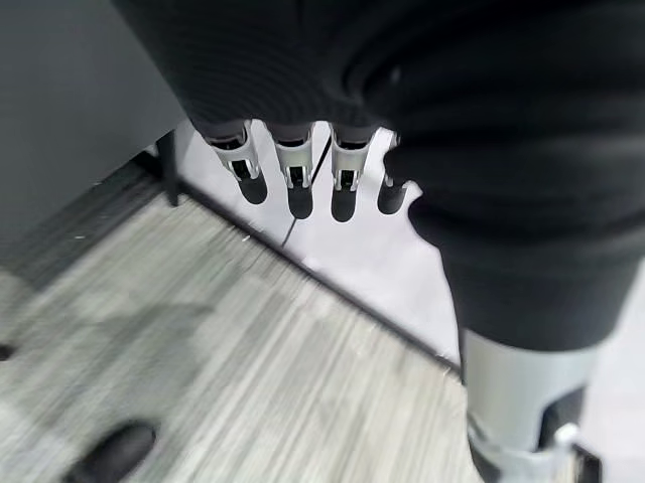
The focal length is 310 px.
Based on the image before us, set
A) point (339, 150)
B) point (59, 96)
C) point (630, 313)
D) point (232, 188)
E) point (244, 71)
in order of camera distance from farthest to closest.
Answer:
point (232, 188)
point (630, 313)
point (59, 96)
point (339, 150)
point (244, 71)

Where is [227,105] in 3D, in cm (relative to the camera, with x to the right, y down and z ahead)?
(-2.6, -4.0, 8.1)

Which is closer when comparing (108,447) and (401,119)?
(401,119)

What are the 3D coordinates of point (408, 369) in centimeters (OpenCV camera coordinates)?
(17.6, 24.6, 70.3)

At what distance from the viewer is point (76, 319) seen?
536 mm

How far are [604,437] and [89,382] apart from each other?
1095 mm

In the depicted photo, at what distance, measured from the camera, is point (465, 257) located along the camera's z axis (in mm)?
64

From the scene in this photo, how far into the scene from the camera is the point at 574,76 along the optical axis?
4.2 centimetres

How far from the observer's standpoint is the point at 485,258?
0.062 m

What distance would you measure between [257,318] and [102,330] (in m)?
0.260

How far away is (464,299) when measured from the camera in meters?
0.073

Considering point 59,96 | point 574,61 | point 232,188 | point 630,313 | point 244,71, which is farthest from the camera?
point 232,188

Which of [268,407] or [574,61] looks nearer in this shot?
[574,61]

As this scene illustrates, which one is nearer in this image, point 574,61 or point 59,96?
point 574,61

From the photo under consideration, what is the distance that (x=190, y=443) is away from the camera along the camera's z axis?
51.9cm

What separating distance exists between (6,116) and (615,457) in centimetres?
118.4

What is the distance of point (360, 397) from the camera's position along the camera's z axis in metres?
0.645

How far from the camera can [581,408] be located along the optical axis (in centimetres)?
8.1

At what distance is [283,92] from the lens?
0.073 metres

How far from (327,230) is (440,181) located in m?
0.648

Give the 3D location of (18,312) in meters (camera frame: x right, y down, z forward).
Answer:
(-0.511, 0.087, 0.516)

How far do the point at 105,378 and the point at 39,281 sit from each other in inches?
8.16

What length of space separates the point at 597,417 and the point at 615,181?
95.2 cm
